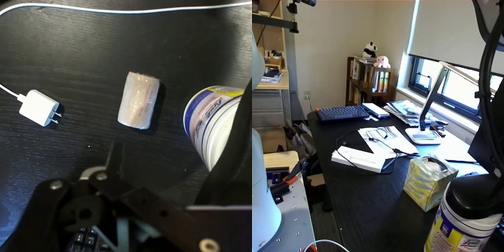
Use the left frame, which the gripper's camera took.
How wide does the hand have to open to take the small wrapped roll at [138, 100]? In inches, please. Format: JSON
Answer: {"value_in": 1.9}
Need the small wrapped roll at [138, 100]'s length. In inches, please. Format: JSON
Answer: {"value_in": 3.1}
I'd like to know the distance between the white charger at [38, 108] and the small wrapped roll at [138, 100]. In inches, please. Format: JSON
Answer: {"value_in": 6.2}
